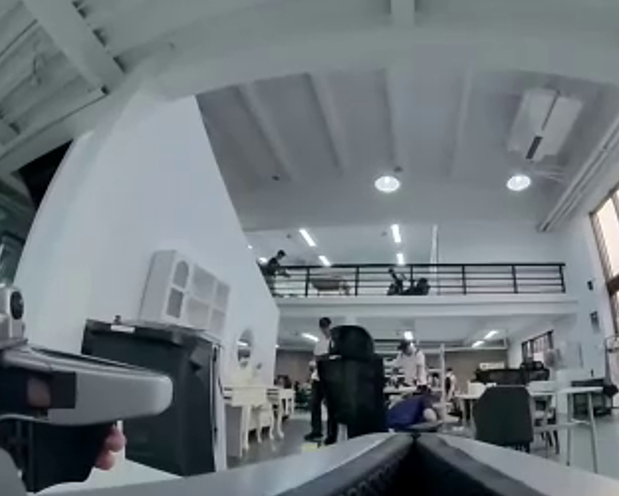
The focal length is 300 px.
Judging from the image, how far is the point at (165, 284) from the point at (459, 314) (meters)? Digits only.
5.50
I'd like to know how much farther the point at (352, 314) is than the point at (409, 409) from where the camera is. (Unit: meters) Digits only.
4.12
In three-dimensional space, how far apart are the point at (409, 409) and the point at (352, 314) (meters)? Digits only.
4.12
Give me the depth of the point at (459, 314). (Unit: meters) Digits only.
5.78
